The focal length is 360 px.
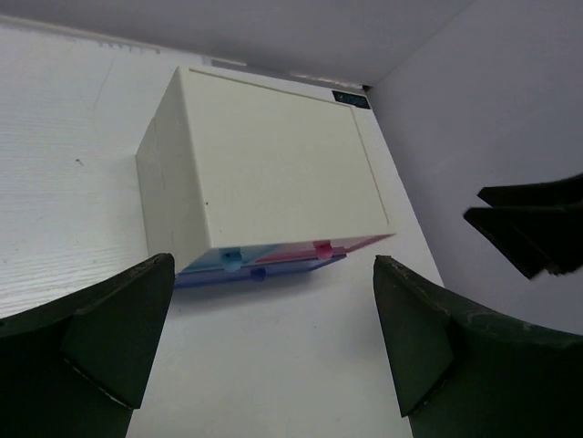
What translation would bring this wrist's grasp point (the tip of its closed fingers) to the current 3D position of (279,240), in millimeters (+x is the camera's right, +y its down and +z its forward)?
(1, -2, 155)

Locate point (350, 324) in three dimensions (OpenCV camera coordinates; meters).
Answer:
(0.097, 0.150, 0.526)

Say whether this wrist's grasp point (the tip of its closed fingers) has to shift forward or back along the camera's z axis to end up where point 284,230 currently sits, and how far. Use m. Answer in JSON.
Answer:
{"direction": "forward", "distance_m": 0.163}

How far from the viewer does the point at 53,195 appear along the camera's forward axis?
365 mm

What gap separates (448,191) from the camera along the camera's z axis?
0.723m

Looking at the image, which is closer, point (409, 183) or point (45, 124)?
point (45, 124)

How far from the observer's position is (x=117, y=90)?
1.473ft

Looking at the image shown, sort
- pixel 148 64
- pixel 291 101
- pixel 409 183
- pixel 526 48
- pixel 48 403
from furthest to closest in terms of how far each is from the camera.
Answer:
pixel 409 183, pixel 526 48, pixel 148 64, pixel 291 101, pixel 48 403

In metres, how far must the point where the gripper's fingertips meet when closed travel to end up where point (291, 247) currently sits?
0.186

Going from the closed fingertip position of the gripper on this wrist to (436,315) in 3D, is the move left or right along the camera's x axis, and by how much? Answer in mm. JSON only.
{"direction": "right", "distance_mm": 42}

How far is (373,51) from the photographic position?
2.305 feet

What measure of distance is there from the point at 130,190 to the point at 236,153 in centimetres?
17.1

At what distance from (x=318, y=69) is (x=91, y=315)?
705 mm

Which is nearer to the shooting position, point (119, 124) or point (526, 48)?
point (119, 124)

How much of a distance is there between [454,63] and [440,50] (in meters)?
0.042

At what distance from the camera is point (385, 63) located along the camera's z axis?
756 millimetres

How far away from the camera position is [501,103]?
0.632 metres

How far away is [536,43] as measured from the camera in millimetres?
583

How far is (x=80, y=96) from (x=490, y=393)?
0.486m

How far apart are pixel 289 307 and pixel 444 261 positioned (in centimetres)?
42.5

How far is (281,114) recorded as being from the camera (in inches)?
14.34

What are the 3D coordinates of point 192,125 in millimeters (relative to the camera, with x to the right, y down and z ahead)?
(-77, -81, 298)

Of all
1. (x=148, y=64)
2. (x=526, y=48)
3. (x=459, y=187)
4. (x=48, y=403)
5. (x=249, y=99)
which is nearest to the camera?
(x=48, y=403)

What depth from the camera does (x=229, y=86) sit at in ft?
1.105

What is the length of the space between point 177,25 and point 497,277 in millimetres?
699

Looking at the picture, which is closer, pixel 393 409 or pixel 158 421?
pixel 158 421

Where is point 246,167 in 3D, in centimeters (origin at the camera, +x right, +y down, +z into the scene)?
(-3.3, -4.8, 31.4)
